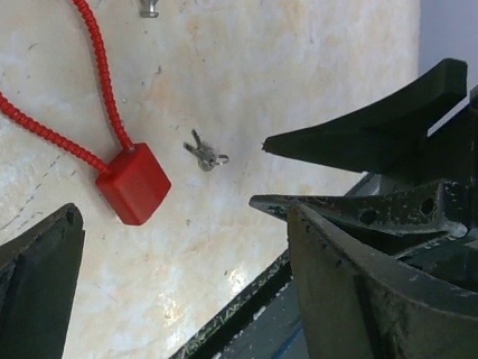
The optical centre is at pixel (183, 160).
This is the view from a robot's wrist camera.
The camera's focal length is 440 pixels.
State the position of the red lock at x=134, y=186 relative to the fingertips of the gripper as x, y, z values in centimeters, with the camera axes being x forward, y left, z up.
[7.4, 2.6, 0.6]

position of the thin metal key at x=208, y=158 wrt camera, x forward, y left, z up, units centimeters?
[29.8, -1.7, 0.1]

